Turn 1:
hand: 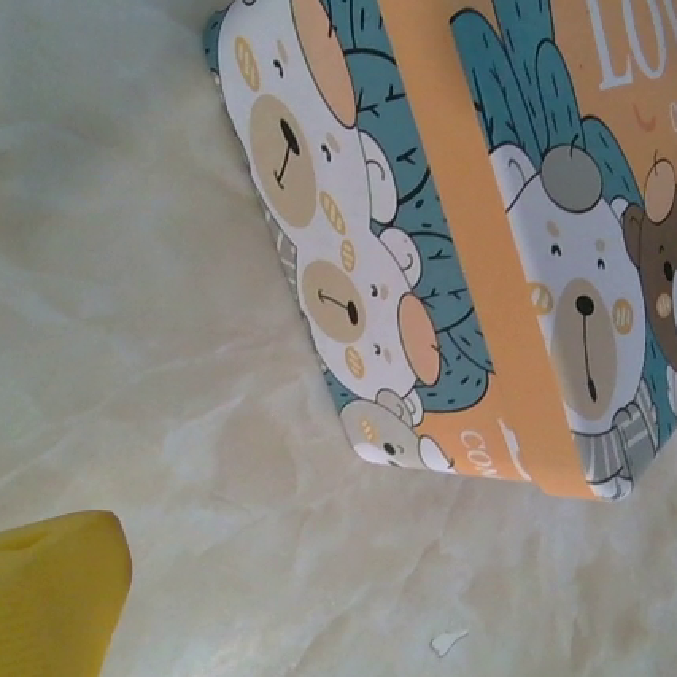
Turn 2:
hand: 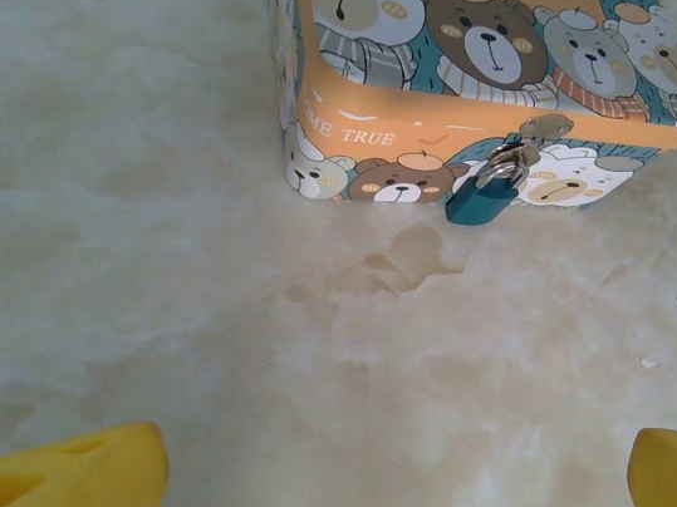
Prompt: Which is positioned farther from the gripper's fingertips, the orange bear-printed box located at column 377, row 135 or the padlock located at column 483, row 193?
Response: padlock

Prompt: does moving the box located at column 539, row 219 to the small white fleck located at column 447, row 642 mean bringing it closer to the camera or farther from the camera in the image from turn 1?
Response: farther

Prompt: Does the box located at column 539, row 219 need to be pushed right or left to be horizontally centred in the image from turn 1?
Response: left

